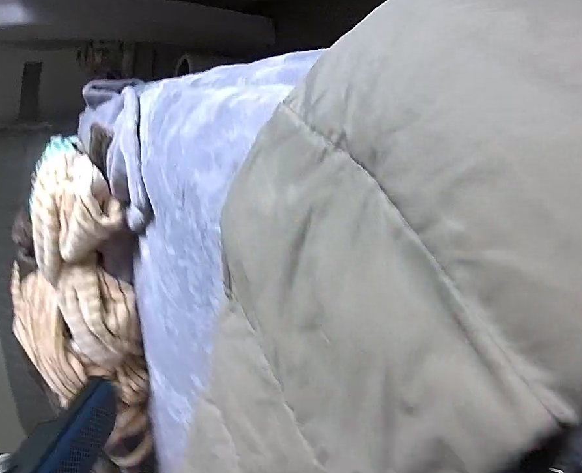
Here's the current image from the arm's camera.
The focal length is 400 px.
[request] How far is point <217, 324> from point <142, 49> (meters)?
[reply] 1.673
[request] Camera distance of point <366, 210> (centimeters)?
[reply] 12.7
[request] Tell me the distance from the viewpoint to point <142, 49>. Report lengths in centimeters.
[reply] 154.1
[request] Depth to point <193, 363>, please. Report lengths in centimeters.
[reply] 33.7
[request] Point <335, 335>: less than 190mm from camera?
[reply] Yep
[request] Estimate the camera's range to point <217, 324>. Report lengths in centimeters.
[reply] 23.5
